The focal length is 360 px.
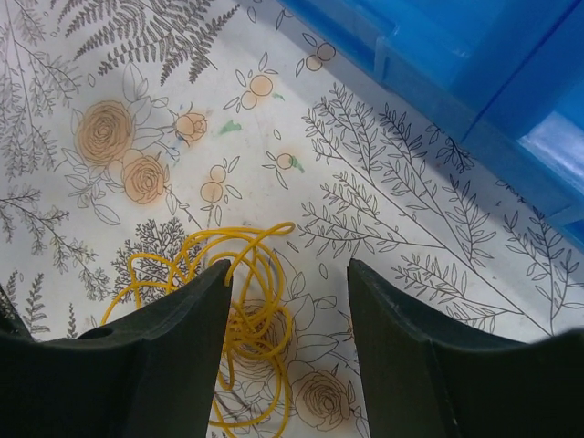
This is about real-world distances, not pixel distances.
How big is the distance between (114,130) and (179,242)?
7.9 centimetres

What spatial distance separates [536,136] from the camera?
3.97 inches

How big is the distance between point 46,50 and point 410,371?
0.275 metres

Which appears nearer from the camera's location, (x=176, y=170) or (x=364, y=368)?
(x=364, y=368)

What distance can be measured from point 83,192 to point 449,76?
200mm

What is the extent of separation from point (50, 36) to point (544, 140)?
0.275m

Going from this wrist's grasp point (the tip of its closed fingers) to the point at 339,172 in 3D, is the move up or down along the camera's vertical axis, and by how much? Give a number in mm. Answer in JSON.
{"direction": "up", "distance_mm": 43}

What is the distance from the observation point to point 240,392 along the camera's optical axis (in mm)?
174

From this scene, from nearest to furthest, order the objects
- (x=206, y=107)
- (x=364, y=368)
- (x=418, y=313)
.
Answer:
(x=418, y=313) < (x=364, y=368) < (x=206, y=107)

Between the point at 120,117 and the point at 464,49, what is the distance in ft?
0.595

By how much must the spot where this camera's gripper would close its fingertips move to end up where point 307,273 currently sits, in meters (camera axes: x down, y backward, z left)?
(0.005, -0.022, -0.008)

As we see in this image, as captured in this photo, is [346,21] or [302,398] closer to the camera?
[346,21]

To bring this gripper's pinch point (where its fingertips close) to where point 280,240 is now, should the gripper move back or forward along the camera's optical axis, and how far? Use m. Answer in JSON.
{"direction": "forward", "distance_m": 0.027}

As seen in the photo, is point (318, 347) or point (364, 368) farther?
point (318, 347)

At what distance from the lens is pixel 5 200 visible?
22.3 cm

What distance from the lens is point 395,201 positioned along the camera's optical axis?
0.538 feet

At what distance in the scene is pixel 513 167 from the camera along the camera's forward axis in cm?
11.3

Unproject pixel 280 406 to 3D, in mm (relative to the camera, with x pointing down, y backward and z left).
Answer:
(87, -169, 6)

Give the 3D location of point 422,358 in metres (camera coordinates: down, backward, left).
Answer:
(0.025, -0.066, -0.024)

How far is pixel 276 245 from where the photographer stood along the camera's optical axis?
176 mm

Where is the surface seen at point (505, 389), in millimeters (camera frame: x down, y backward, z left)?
(21, -46, -28)

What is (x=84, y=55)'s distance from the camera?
0.218 meters

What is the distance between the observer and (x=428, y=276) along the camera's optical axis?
0.158 m

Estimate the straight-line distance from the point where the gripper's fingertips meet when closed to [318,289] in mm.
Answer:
27

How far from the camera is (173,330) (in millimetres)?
80

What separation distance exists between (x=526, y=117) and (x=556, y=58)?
0.017 meters

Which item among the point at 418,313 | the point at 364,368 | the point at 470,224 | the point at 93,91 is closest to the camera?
the point at 418,313
